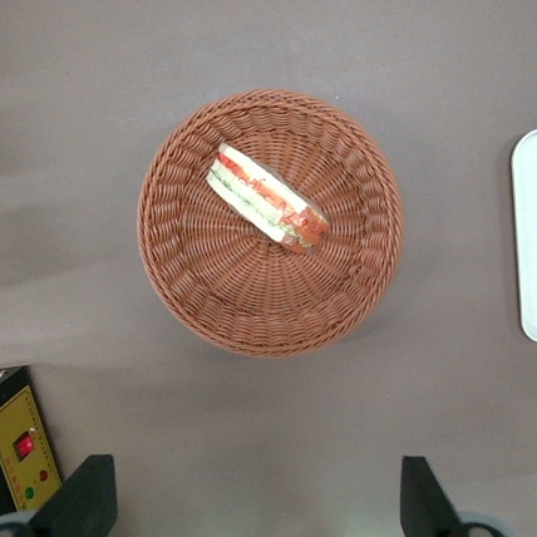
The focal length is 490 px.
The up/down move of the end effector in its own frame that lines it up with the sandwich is 107 millimetres up.
